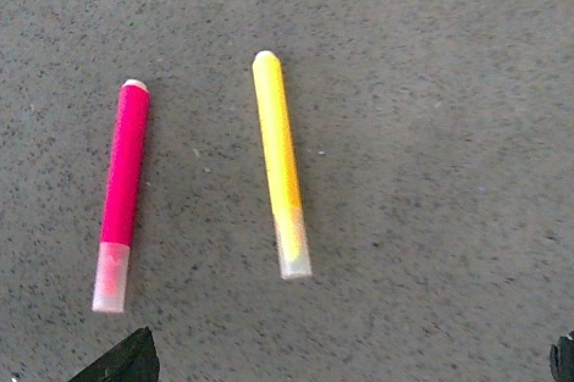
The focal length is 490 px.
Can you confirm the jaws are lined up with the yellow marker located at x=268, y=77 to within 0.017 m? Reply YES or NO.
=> NO
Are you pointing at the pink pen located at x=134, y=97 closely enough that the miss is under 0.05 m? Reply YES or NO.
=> NO
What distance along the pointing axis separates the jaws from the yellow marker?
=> Approximately 0.206 m
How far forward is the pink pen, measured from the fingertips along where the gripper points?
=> Approximately 0.202 m
